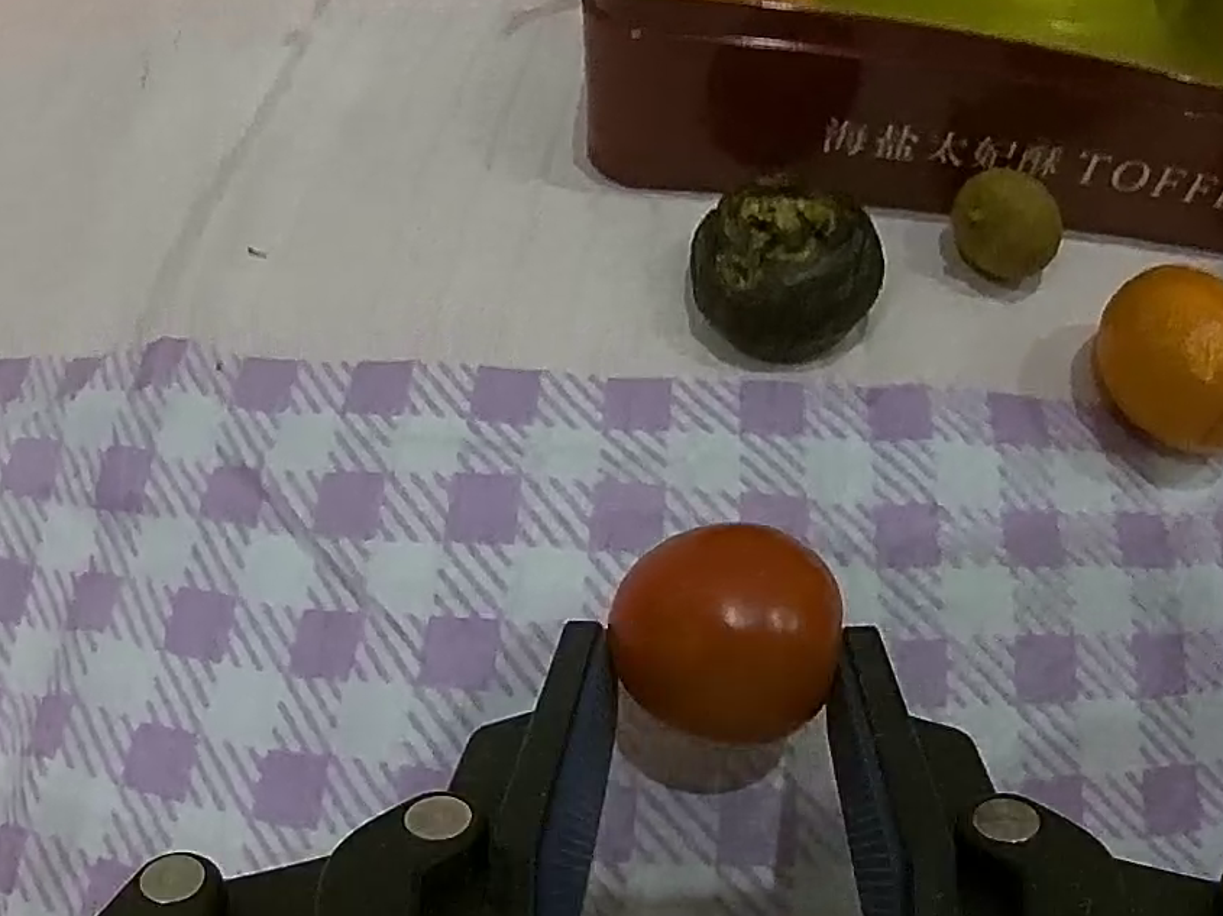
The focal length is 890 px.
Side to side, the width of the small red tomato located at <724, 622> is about 3.0 centimeters.
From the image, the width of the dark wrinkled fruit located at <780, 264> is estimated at 3.7 centimeters.
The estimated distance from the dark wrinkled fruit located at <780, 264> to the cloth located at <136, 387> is 13.6 centimeters.
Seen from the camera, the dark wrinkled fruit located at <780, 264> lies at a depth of 16.5 centimeters.
